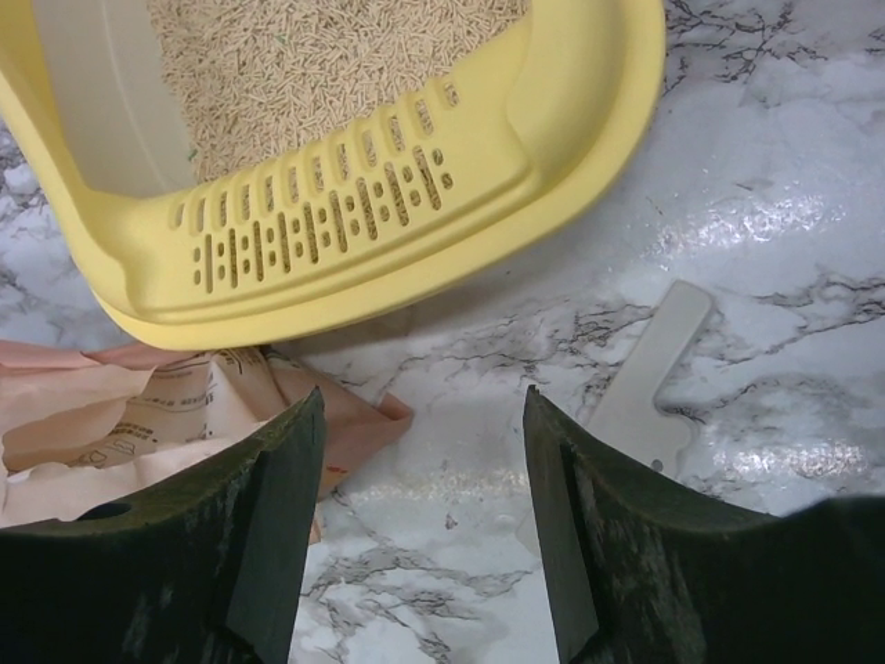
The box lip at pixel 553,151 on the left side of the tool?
no
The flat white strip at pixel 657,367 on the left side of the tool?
no
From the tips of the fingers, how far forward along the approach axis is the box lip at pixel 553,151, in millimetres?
~72 millimetres
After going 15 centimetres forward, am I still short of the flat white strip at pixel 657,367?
no
